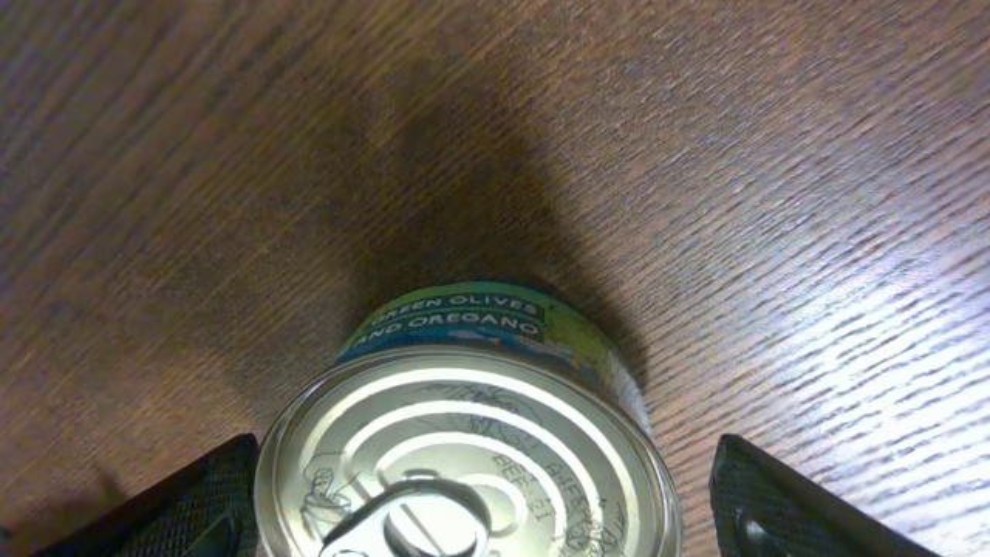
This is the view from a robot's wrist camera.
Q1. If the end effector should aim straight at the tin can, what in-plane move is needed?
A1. 0.1 in to the left; 0.8 in up

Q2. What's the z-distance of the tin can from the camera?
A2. 3.2 in

